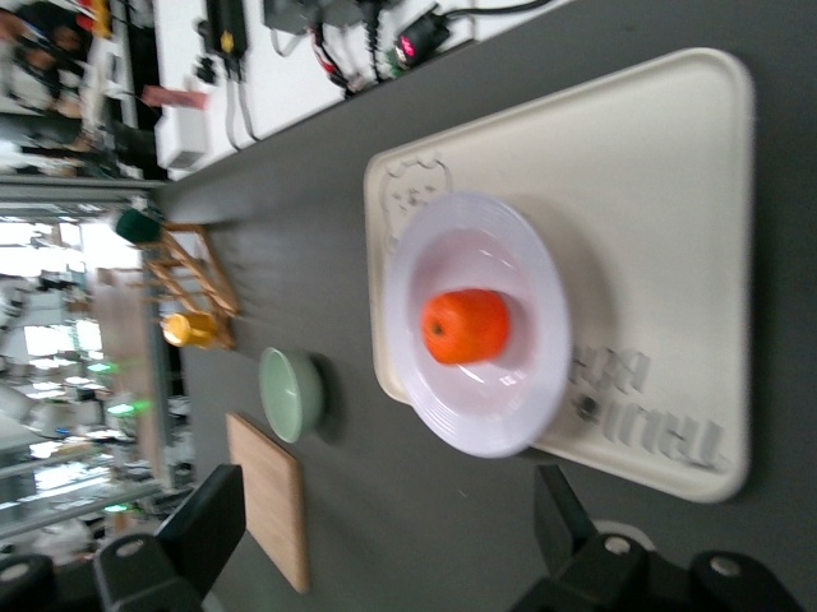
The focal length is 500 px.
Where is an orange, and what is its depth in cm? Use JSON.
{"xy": [466, 325], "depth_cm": 38.9}
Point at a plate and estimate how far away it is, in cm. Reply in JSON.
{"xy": [498, 408], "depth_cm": 41.3}
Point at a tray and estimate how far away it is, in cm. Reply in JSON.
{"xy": [638, 191], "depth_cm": 31.9}
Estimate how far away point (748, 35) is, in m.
0.264
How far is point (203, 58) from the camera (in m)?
0.963
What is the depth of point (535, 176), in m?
0.384
